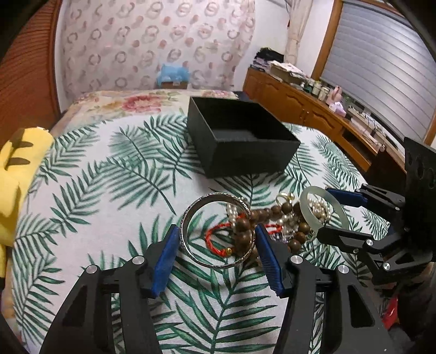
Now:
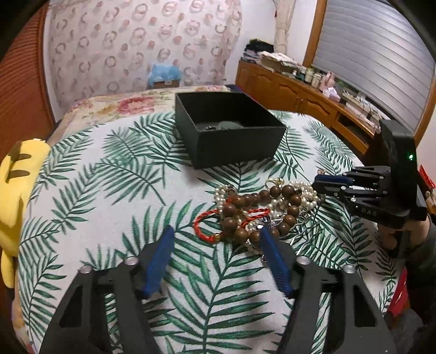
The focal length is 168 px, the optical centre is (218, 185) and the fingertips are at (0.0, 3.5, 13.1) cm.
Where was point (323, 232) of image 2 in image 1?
[328, 250]
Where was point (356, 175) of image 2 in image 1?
[368, 195]
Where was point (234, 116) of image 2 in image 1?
[247, 126]
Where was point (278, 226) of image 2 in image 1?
[289, 243]
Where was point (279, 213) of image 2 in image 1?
[289, 229]
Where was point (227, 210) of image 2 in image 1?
[240, 225]
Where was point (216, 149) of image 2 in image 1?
[231, 160]
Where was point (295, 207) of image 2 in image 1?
[305, 224]
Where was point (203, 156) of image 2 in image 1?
[216, 165]
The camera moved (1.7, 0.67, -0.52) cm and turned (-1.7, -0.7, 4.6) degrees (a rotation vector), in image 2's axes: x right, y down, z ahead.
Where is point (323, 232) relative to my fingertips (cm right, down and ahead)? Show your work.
Same point in image 1: (328, 250)
Lens distortion: too large to triangulate
Estimated depth ~ 17.2 cm
Right of the camera ~ 13.0 cm
Down from the camera ~ 5.9 cm
Offset = (right, down, depth) - fingertips = (13.0, 5.9, 17.2) - (0.0, 3.5, 13.1) = (13.0, 2.4, 4.1) cm
Would the fingertips close on that exact spot? no
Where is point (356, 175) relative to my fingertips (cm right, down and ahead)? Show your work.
Same point in image 1: (368, 195)
Lens distortion: too large to triangulate
Estimated depth ~ 18.7 cm
Right of the camera ~ 20.5 cm
Down from the camera ~ -1.5 cm
Offset = (right, down, depth) - fingertips = (20.5, -1.5, 18.7) - (0.0, 3.5, 13.1) = (20.5, -5.0, 5.6) cm
Would the fingertips close on that exact spot? no
